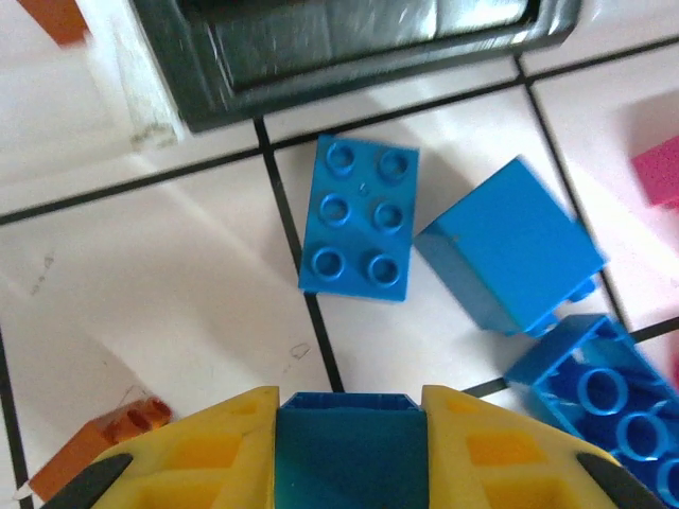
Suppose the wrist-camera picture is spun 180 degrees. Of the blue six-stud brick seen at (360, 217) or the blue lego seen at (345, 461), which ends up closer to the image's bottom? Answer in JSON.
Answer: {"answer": "the blue six-stud brick"}
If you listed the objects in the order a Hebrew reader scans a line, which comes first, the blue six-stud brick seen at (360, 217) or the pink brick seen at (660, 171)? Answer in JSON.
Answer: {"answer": "the pink brick"}
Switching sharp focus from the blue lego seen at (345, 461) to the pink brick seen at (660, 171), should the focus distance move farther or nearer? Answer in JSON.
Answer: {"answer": "farther"}
